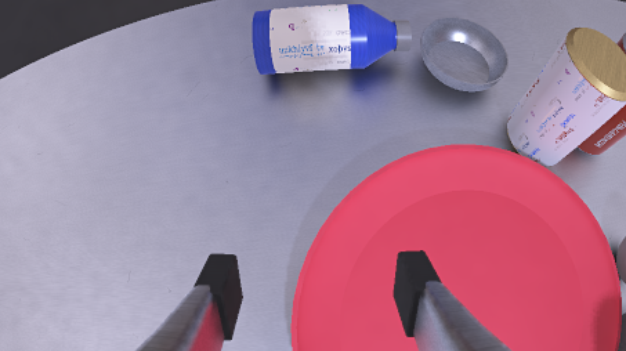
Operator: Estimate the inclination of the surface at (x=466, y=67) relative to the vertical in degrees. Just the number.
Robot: 90
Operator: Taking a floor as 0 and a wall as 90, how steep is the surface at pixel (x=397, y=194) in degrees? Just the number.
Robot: 24
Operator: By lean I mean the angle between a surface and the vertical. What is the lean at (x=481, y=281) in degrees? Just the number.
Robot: 90
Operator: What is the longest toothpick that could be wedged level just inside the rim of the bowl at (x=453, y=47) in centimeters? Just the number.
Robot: 8.4
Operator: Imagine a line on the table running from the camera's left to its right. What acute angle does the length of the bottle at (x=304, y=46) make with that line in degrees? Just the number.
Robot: 2
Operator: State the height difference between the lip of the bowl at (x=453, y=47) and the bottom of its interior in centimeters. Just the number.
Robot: 2.4
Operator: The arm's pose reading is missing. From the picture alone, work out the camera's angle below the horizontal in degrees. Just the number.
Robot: 67
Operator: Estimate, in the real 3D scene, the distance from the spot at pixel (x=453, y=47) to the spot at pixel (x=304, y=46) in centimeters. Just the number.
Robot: 15.7
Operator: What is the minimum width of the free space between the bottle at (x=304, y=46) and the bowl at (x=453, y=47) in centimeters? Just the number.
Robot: 1.1
